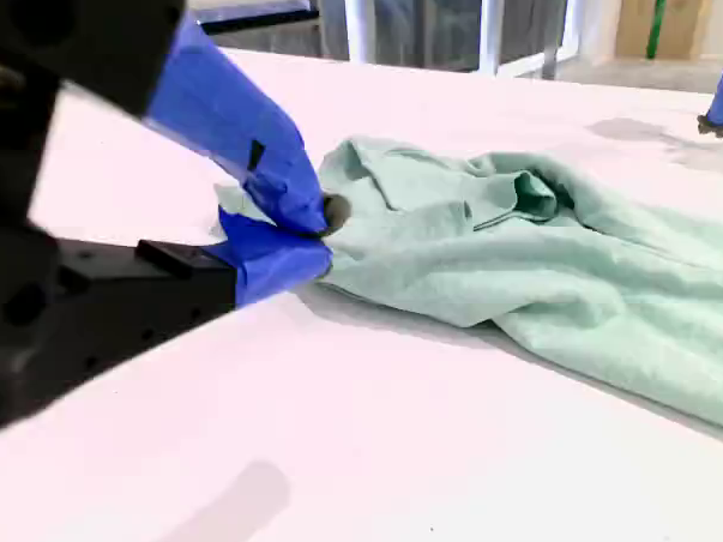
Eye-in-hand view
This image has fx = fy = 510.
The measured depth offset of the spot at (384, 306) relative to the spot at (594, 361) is 4.5 cm.
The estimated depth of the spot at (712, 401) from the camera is 15.8 cm.
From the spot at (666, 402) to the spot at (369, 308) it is 11.2 cm.
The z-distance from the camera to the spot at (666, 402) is 16.4 cm.
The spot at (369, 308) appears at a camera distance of 22.1 cm.
